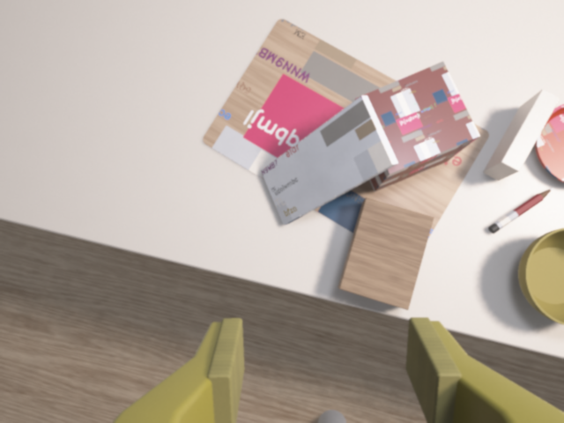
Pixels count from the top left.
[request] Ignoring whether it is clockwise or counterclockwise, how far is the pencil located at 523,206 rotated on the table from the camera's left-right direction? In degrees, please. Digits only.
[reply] 34
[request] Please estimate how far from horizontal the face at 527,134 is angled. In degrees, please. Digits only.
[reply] 0
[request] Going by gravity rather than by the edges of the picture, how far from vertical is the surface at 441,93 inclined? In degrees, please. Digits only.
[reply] 90
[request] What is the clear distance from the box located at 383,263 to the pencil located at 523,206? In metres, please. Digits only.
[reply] 0.076
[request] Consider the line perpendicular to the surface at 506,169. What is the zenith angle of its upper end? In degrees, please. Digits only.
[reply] 89
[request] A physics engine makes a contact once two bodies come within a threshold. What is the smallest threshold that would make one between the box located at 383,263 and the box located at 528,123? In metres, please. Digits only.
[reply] 0.095
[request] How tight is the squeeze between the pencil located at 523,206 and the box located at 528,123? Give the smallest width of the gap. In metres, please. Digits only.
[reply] 0.039
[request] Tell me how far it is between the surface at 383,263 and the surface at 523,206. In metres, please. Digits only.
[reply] 0.193
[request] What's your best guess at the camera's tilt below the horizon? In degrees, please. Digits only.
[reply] 82
